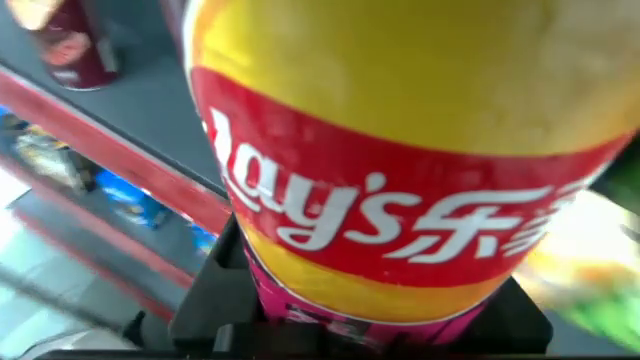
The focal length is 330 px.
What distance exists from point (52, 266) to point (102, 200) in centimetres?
68.7

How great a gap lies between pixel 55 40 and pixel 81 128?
0.084 meters

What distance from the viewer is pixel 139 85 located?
14.45 inches

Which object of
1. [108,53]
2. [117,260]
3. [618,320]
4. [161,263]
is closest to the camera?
[618,320]

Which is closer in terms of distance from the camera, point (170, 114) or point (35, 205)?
point (170, 114)

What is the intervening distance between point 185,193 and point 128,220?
44.4 centimetres

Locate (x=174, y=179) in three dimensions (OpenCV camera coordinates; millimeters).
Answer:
(-142, 0, 322)

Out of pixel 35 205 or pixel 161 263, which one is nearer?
pixel 161 263

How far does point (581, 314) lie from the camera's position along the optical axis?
0.298 meters

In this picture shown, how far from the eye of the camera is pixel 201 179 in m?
0.320

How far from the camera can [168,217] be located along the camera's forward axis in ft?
2.275

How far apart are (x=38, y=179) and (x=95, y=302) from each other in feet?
1.903

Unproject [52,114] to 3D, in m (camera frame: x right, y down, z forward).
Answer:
(-0.279, -0.068, 0.340)

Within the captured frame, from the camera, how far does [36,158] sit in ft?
2.088

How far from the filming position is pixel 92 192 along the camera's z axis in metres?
0.696

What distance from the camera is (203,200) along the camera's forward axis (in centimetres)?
32.2

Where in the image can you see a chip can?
(400, 150)

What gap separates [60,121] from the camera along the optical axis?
34.1 cm
